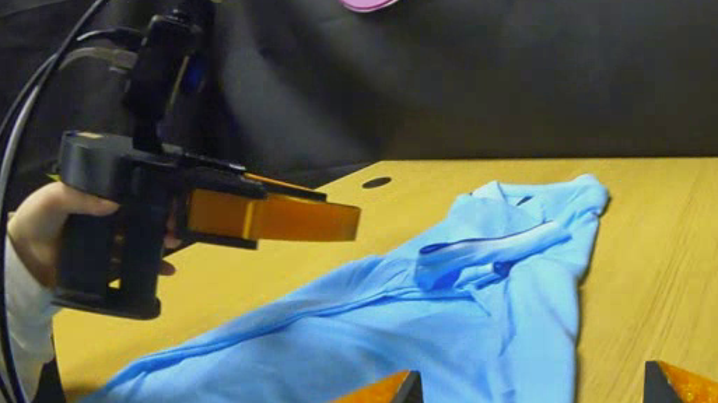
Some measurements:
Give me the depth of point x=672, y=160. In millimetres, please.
The camera is 494 millimetres from point x=672, y=160.

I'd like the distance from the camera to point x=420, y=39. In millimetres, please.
The camera is 742 millimetres from point x=420, y=39.

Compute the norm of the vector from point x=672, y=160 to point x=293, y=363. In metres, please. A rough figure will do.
That's roughly 0.54 metres.

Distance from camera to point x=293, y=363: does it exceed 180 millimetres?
Yes

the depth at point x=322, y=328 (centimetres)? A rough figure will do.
That's 38 centimetres.

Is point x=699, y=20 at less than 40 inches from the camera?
Yes

